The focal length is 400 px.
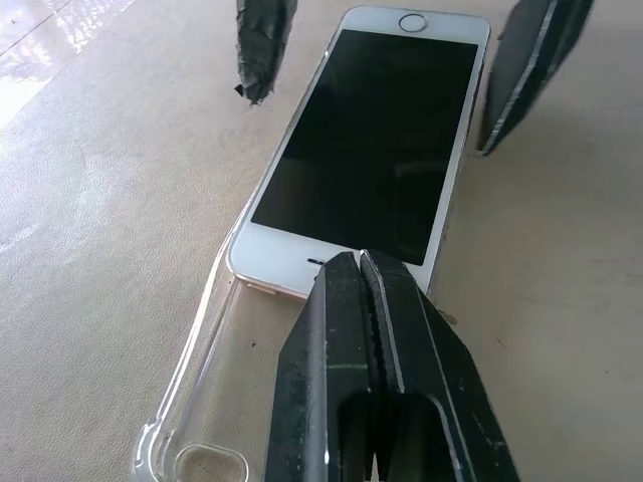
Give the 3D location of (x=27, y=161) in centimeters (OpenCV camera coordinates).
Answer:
(-10.0, -2.8, 13.3)

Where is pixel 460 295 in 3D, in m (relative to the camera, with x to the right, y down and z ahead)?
(0.035, 0.013, 0.099)

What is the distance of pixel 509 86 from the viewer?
9.1 cm

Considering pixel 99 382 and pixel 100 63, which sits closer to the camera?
pixel 99 382

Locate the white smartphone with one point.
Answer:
(376,142)

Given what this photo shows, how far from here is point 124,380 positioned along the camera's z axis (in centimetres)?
9.1

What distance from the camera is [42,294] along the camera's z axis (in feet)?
0.34

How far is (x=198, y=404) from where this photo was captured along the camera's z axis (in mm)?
90

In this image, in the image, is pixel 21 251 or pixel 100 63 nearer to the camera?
pixel 21 251

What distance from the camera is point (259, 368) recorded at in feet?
0.31

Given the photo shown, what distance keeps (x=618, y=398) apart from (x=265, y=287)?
8.2 cm

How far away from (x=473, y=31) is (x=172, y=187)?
0.12 m

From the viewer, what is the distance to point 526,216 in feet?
0.36

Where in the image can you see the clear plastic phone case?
(201, 392)

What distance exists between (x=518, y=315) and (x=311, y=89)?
9.4 cm

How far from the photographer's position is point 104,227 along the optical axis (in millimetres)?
117

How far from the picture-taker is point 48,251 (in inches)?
4.43

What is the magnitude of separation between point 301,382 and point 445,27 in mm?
138
